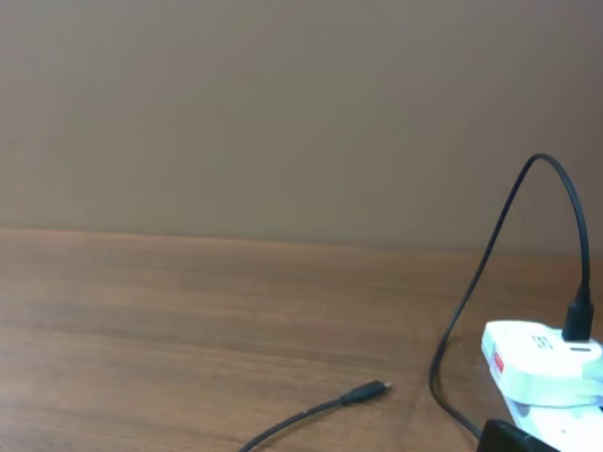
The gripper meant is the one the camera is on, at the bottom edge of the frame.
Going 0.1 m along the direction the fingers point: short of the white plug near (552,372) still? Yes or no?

yes

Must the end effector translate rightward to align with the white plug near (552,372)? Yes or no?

yes

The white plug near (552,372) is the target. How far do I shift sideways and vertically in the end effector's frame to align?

right by 0.197 m, then down by 0.124 m

